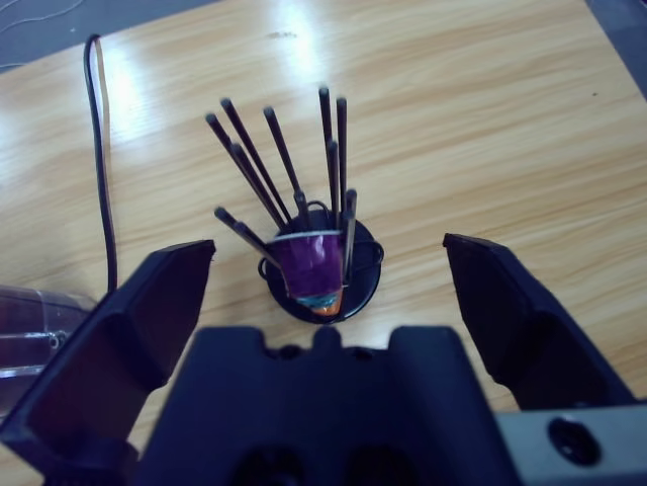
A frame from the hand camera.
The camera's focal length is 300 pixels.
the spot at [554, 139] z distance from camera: 30.9 centimeters
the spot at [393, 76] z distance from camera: 33.1 centimeters
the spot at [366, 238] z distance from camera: 28.9 centimeters
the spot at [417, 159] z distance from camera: 31.1 centimeters
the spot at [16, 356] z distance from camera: 19.6 centimeters
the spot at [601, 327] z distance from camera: 27.0 centimeters
